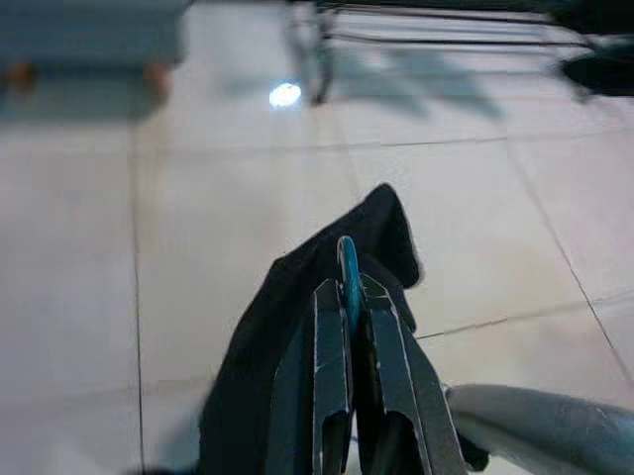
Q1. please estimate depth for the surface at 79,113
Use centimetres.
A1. 91.5 cm or so.

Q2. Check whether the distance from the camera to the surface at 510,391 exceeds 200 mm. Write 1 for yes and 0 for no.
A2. 1

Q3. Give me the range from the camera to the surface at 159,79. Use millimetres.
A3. The surface at 159,79 sits about 941 mm away.

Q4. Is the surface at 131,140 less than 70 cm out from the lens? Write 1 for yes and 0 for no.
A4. 0

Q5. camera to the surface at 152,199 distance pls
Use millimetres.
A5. The depth is 875 mm.

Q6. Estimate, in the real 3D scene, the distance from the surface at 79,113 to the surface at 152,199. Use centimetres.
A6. roughly 27.8 cm

